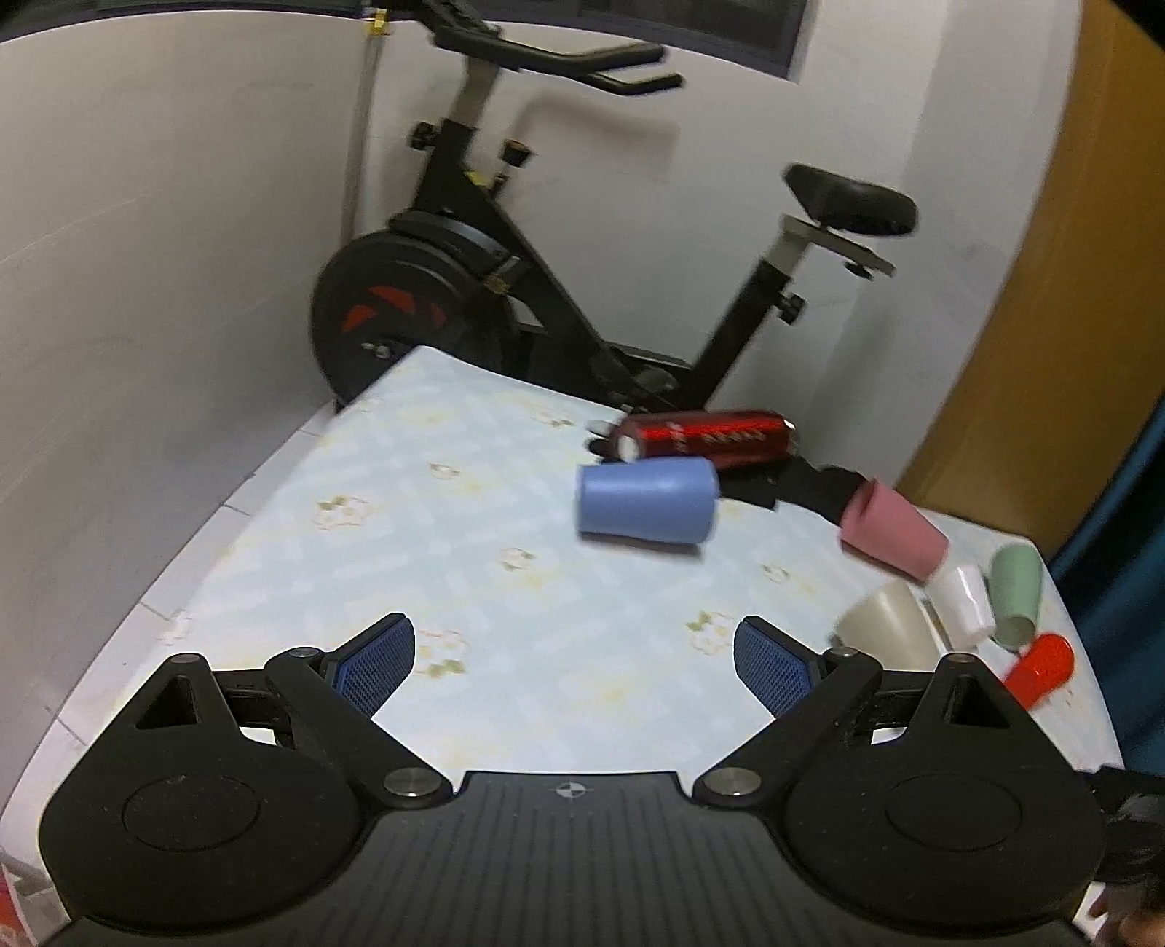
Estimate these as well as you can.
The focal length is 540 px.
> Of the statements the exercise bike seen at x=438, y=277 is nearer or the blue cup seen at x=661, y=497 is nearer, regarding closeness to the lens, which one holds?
The blue cup is nearer
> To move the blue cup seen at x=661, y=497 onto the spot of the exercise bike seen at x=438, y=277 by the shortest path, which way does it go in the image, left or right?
Left
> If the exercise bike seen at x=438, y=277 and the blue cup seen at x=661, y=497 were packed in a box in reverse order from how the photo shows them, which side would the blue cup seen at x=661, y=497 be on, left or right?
Left
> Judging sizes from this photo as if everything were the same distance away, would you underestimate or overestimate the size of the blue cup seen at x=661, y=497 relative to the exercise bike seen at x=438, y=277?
Overestimate
